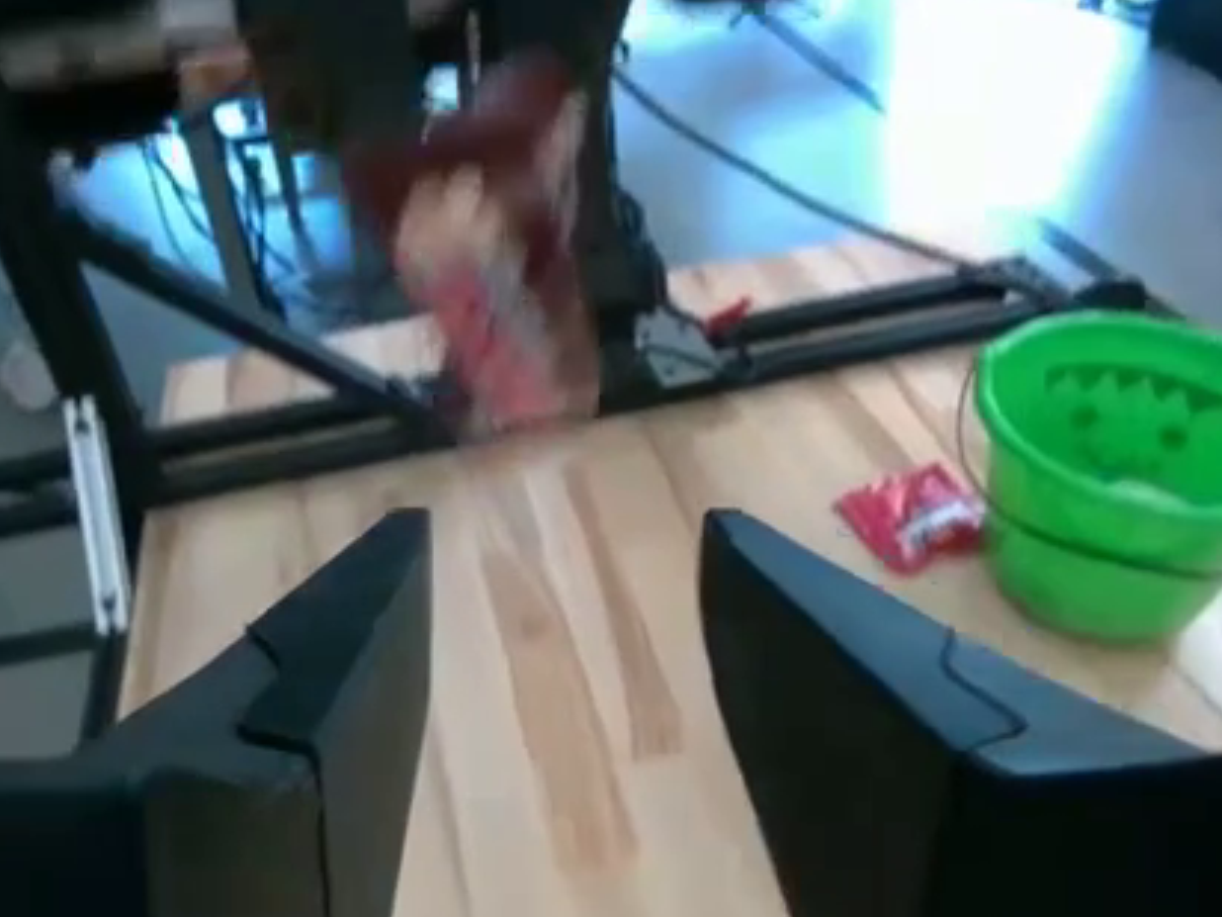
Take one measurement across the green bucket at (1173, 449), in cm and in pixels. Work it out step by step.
Physical span ≈ 17.4 cm
Edge pixels: (1167, 321), (1167, 633)
Span in pixels = 633 − 321 = 312 px
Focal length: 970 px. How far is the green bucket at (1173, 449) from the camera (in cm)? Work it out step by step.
Depth = focal length × physical span / span in pixels = 970 × 17.4 / 312 = 54.1 cm
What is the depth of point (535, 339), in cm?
17.2
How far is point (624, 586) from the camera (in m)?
0.61
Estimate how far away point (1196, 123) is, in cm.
284.5
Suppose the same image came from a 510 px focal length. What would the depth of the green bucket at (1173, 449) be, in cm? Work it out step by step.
Depth = focal length × physical span / span in pixels = 510 × 17.4 / 312 = 28.4 cm
